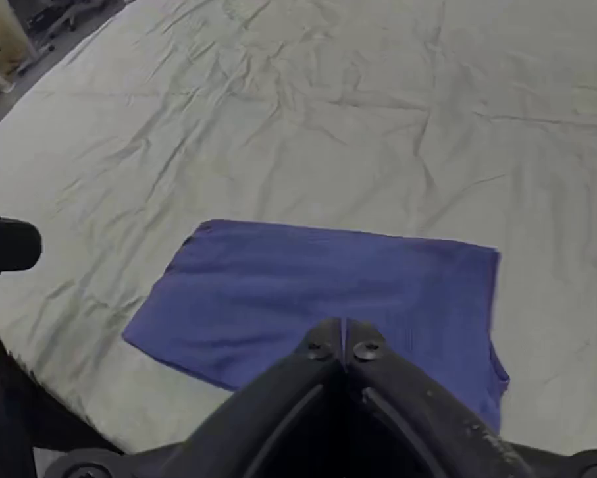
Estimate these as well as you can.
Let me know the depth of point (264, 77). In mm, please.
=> Depth: 527 millimeters.
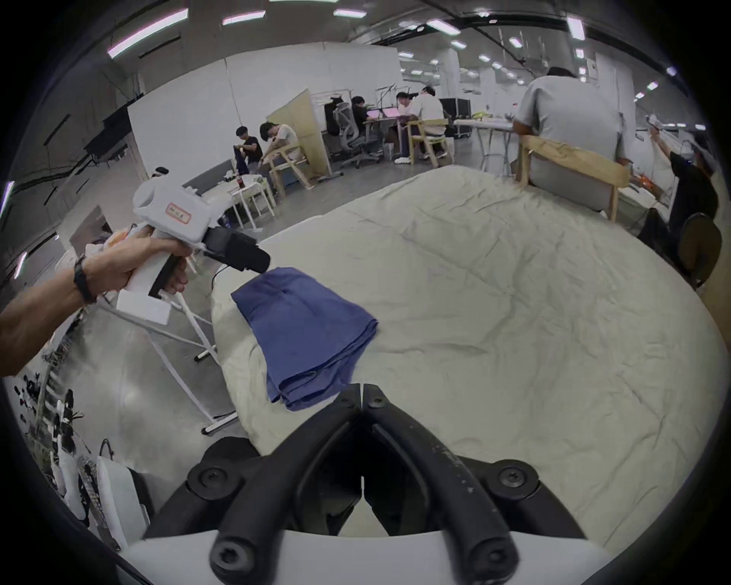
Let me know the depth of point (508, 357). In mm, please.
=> Depth: 250 millimeters.
